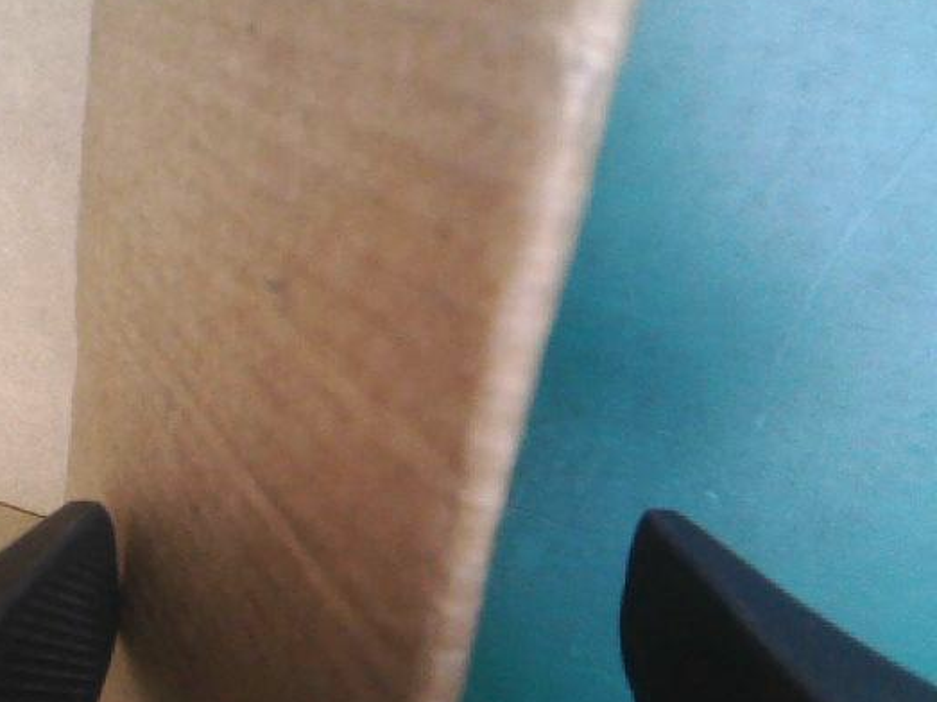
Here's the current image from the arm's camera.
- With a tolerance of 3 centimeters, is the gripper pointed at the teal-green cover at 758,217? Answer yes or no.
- no
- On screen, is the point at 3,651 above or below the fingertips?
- below
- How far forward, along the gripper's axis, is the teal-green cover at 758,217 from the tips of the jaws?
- ~4.5 centimeters
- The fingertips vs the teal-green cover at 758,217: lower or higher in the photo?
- lower
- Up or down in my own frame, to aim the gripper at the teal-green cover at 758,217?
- up
